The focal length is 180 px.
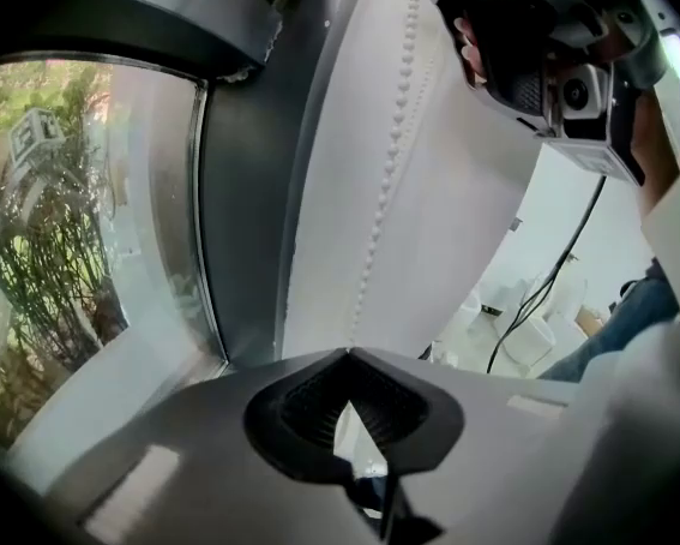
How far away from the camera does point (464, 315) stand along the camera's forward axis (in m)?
1.213

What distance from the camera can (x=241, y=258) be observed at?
0.718 feet

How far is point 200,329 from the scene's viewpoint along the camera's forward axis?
336 mm

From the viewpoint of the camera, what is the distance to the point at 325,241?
214mm

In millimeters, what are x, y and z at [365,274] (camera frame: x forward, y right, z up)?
(221, 31, -2)

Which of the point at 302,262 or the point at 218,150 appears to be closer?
the point at 218,150

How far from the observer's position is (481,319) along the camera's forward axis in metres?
1.646

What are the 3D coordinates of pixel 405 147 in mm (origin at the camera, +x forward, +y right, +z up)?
(143, 62, 119)

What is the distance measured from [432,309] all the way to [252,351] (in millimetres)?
334

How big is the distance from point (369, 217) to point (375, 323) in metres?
0.151

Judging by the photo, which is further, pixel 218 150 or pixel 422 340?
pixel 422 340

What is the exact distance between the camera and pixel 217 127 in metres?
0.140

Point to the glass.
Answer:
(54,234)

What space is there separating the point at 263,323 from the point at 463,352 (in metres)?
1.895

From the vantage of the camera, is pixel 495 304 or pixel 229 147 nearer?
pixel 229 147

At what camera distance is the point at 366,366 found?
8.8cm

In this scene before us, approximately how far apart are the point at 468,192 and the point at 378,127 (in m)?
0.109

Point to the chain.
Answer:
[381,196]

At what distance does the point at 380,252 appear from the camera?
202mm
